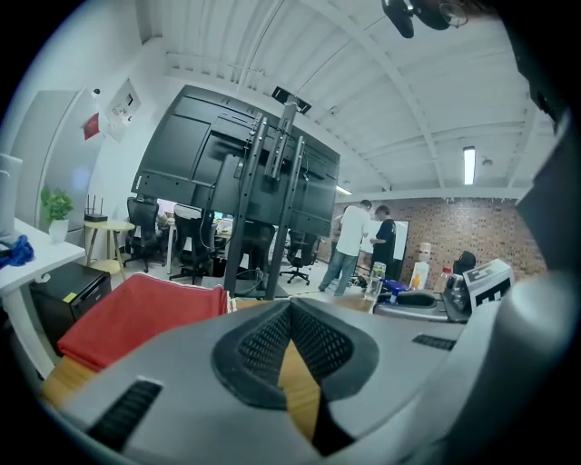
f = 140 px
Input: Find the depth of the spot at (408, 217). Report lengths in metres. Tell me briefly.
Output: About 3.19 metres.
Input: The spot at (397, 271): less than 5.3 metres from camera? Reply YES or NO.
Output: YES
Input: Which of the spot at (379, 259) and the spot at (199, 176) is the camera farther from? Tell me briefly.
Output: The spot at (379, 259), by depth.
